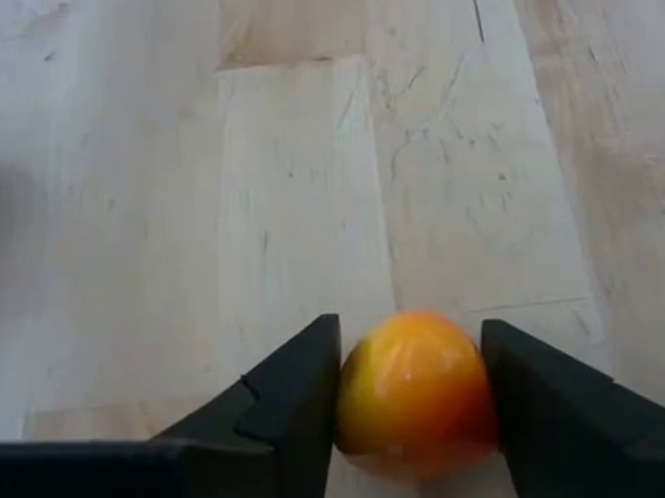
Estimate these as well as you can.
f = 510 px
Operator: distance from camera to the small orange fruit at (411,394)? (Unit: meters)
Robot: 0.071 m, roughly.
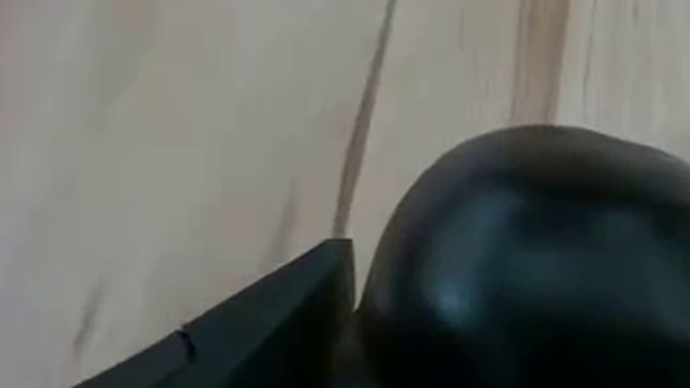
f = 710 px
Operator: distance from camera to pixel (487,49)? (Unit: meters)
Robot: 0.164 m, roughly.
